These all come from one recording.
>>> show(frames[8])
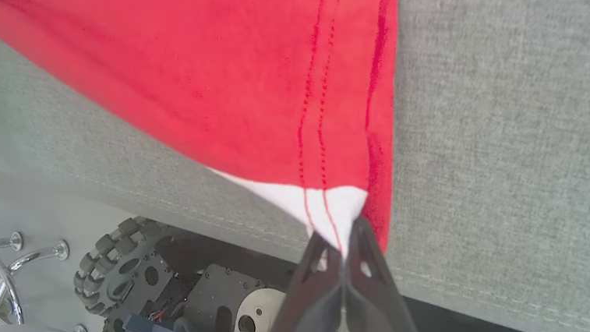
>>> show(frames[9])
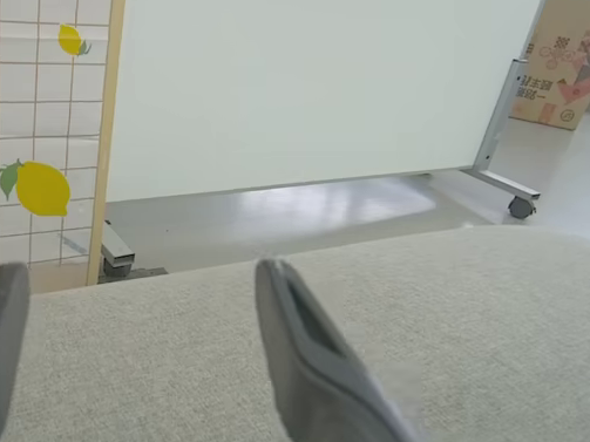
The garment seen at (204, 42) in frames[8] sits 16.6 centimetres from the camera.
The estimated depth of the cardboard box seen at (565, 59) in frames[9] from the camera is 264.3 centimetres.
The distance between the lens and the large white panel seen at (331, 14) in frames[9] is 117.1 centimetres.
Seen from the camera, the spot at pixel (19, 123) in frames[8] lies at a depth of 26.7 centimetres.
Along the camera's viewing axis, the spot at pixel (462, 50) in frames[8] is 12.1 centimetres out.
